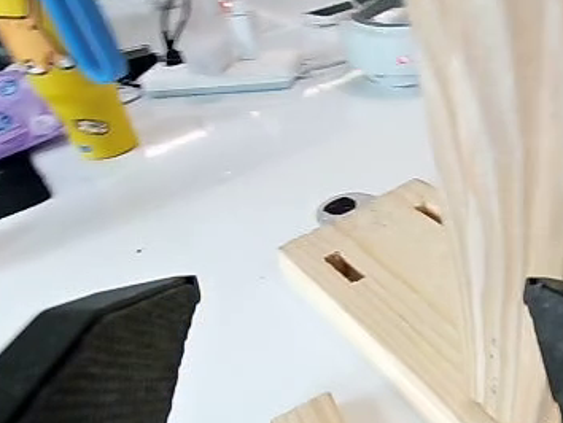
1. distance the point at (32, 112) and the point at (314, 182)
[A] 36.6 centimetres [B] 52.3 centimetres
A
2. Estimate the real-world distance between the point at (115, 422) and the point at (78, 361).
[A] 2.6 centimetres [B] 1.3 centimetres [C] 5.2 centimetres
B
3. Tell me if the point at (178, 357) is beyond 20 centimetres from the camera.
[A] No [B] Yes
A
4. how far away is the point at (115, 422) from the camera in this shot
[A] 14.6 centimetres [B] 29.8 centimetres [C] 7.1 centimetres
C
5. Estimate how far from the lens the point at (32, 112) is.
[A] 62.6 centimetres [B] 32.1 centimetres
A
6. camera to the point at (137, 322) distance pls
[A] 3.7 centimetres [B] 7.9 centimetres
B
